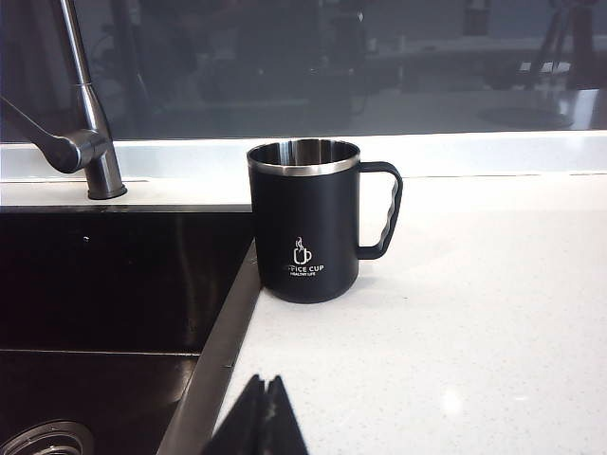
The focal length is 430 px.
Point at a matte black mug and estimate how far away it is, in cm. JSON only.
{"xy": [307, 221], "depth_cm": 29.8}
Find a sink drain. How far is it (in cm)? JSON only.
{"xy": [47, 440], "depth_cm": 46.3}
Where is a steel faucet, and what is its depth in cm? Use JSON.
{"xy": [84, 114], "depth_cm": 53.3}
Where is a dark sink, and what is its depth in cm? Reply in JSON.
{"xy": [104, 283], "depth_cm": 54.4}
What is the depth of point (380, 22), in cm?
54.6
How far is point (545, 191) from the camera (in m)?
0.54
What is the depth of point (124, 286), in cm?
54.3
